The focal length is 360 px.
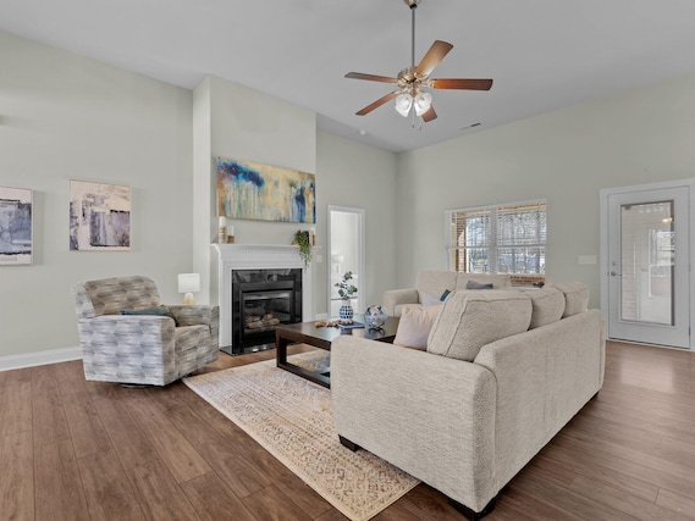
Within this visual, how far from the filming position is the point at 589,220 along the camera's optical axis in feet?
16.7

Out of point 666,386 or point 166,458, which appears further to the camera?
point 666,386

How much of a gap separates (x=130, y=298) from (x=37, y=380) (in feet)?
3.39

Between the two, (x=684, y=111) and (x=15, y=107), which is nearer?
(x=15, y=107)

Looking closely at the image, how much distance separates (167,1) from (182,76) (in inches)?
54.2

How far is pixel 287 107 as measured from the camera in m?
5.04

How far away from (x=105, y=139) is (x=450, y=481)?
469cm

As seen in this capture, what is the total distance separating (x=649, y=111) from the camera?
181 inches

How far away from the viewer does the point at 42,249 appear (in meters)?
3.68

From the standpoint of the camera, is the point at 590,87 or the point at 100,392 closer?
the point at 100,392

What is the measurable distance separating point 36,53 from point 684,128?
285 inches

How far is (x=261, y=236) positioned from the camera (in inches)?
189

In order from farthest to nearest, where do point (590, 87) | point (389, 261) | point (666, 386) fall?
point (389, 261)
point (590, 87)
point (666, 386)

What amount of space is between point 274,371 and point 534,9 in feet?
13.1

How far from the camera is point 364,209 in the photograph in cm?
686

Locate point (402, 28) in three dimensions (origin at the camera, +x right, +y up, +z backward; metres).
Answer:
(0.51, 2.18, -3.42)

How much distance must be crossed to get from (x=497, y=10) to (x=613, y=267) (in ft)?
11.8

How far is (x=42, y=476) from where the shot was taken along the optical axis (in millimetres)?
1778

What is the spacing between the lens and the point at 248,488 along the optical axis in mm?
1701

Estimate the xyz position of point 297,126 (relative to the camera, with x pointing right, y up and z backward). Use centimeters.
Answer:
(-72, 192, -515)

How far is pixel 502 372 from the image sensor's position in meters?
1.54

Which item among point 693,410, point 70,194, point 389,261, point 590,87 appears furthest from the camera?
point 389,261

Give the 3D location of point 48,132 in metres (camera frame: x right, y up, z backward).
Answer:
(-3.13, 1.34, -3.71)
